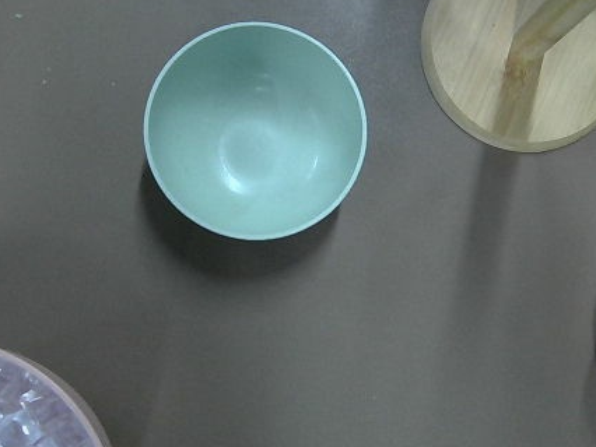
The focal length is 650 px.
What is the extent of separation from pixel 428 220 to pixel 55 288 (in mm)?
256

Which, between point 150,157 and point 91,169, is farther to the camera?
point 91,169

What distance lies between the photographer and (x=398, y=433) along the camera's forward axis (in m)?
0.43

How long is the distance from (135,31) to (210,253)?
164 millimetres

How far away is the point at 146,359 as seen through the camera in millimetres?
431

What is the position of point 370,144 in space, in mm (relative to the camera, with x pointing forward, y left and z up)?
(451, -50, 55)

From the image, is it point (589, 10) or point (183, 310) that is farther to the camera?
point (183, 310)

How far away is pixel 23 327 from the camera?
43.1 cm

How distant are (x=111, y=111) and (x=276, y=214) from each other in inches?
5.39

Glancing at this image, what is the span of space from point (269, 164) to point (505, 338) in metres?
0.20

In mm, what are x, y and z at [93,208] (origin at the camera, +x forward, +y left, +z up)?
(440, 137, 10)

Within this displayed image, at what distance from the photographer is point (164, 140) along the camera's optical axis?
1.328 ft

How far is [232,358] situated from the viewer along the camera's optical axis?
0.43 metres

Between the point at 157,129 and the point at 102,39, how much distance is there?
0.10 meters

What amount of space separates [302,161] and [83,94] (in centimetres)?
15.8

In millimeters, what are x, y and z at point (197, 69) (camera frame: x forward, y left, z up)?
(410, 63, 97)

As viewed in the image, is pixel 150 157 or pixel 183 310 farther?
pixel 183 310

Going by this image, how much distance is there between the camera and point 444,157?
1.483ft

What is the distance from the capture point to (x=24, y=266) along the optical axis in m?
0.43

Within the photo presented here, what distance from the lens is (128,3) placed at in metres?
0.46

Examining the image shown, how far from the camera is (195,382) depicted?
431mm
